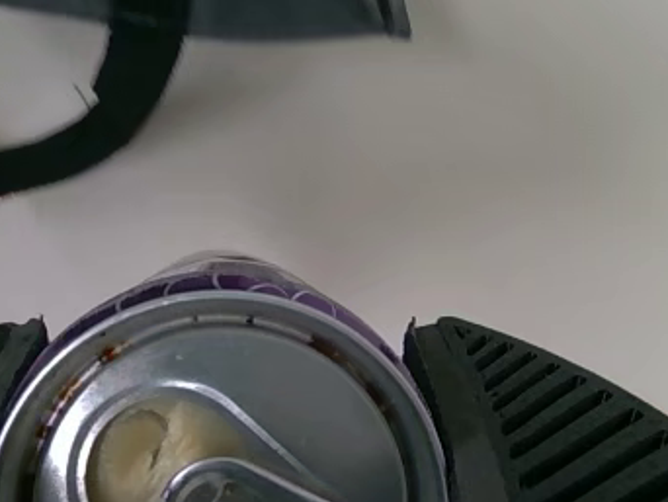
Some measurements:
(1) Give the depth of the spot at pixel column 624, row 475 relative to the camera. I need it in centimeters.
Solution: About 8.0 cm
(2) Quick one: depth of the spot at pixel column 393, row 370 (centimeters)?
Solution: About 9.4 cm
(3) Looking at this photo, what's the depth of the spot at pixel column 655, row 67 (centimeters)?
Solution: About 42.3 cm
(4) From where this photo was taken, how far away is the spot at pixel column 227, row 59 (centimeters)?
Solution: About 40.3 cm
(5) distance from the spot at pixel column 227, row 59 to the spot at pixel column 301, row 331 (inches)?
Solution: About 13.1 in
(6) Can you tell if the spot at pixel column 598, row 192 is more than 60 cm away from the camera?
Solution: No
